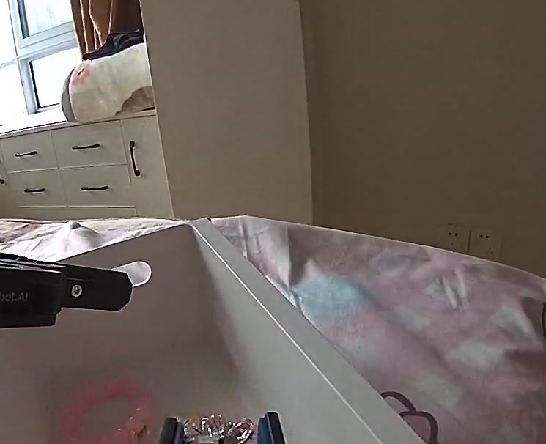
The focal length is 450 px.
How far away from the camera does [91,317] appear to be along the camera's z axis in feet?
1.076

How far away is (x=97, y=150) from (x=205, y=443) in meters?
1.638

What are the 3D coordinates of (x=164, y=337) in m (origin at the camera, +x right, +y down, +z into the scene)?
(-0.090, 0.095, 0.357)

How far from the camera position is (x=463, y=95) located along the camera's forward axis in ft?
3.058

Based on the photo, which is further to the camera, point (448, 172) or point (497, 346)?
point (448, 172)

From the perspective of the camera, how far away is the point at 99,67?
1452mm

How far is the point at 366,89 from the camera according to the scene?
98.4cm

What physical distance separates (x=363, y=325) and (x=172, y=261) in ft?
0.520

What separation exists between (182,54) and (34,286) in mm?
969

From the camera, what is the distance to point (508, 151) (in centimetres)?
94.4

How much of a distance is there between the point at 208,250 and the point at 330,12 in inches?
32.12

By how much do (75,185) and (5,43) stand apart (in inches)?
56.10

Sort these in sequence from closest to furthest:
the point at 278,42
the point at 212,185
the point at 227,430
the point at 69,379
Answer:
1. the point at 227,430
2. the point at 69,379
3. the point at 278,42
4. the point at 212,185

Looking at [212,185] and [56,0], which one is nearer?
[212,185]

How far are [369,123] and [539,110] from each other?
16.07 inches

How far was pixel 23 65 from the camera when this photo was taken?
225.8 cm

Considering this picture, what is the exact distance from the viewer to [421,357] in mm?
302

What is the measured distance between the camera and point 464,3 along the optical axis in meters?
0.845

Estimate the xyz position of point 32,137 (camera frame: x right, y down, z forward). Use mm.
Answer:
(-970, -392, 1661)

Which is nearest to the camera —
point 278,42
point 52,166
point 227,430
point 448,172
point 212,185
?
point 227,430

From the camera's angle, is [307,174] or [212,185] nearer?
[307,174]

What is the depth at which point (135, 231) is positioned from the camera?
559mm

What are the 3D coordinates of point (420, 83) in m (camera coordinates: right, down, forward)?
(0.332, -0.322, 0.948)
